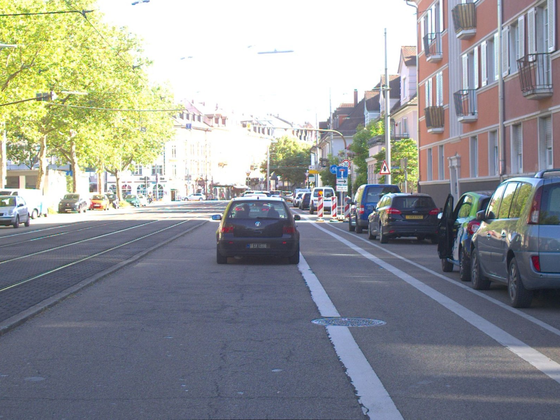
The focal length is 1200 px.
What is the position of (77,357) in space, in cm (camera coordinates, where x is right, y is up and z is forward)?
(-183, -133, 1082)

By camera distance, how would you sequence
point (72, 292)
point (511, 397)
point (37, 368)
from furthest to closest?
point (72, 292) > point (37, 368) > point (511, 397)

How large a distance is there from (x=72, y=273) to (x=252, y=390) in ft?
37.0

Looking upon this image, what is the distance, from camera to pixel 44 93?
69.0 metres

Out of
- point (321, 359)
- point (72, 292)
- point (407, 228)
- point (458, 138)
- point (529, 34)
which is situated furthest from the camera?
point (458, 138)

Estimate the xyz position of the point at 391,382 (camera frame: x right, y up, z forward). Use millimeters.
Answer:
(903, -1396, 9775)

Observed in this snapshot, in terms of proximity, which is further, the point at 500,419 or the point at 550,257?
the point at 550,257

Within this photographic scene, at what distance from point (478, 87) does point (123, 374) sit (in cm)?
3675

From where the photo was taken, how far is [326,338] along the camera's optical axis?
486 inches

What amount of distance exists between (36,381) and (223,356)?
210 cm

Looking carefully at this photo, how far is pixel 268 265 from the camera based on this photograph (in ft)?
78.7

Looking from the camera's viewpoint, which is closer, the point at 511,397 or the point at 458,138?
the point at 511,397

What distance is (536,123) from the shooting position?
117 ft

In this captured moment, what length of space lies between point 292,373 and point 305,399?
3.92 ft

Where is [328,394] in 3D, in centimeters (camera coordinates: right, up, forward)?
(36, -138, 899)

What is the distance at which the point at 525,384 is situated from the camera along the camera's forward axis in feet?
31.6

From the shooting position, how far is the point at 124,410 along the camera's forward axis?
8.32 meters

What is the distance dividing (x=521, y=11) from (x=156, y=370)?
29747mm

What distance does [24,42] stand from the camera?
194ft

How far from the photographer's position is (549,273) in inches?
585

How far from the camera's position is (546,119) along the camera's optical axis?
34.3 metres

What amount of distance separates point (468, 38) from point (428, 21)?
37.3 feet

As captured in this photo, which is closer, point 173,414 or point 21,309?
point 173,414
